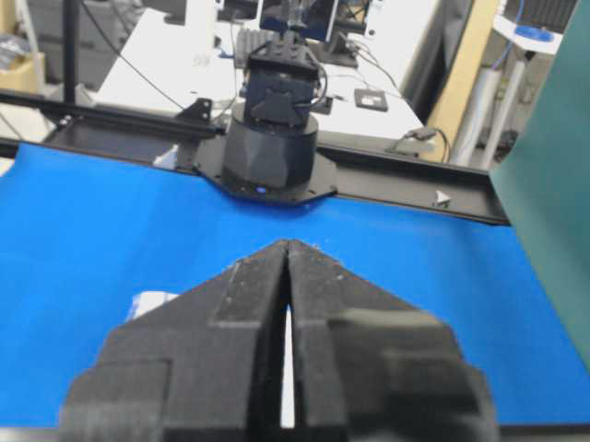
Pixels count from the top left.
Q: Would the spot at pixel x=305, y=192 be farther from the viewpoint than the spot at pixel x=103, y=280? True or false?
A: true
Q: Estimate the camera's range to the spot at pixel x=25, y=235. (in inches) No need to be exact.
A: 25
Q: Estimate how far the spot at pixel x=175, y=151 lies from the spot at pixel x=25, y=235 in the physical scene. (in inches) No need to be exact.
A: 12
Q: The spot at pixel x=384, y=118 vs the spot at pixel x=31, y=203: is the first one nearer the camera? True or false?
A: false
